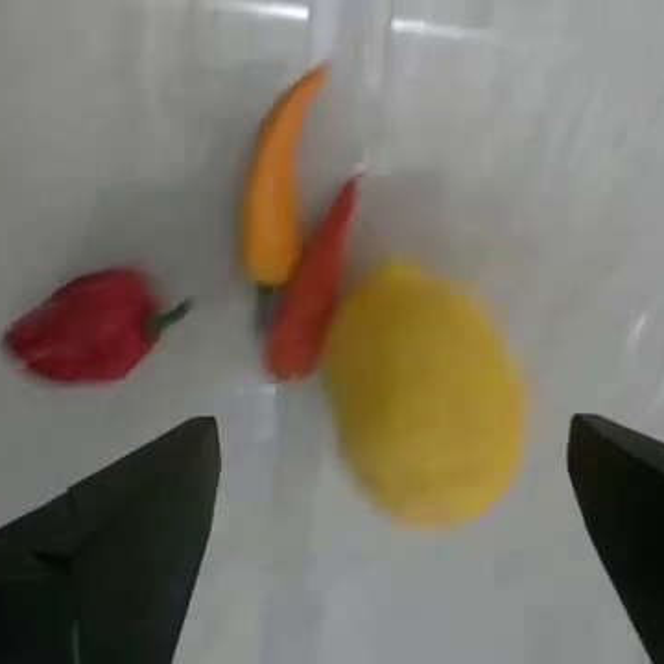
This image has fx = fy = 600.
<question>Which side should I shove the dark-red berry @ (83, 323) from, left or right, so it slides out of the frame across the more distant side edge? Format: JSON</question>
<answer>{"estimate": "left"}</answer>
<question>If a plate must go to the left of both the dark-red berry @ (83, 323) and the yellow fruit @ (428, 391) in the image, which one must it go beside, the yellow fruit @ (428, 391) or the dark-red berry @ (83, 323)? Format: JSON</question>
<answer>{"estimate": "the dark-red berry"}</answer>
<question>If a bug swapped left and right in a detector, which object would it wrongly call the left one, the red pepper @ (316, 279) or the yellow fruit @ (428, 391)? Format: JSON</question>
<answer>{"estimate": "the yellow fruit"}</answer>
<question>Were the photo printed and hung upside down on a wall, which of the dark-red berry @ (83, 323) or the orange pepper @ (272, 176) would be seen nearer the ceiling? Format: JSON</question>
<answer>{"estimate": "the dark-red berry"}</answer>
